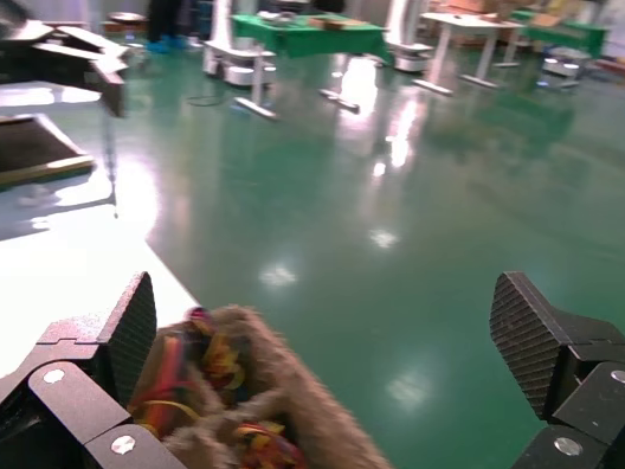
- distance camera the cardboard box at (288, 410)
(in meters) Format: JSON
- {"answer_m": 0.46}
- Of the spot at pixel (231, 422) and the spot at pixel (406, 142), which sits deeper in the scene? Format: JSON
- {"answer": "spot at pixel (406, 142)"}
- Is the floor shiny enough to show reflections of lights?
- Yes, it shows bright reflections.
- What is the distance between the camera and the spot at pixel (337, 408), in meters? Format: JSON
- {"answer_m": 0.42}
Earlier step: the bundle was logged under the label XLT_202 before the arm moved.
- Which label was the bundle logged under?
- XLT_202
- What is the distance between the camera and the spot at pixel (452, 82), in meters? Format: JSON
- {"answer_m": 4.21}
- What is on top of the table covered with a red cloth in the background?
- The tablecloth is green, not red.
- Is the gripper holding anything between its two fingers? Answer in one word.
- No
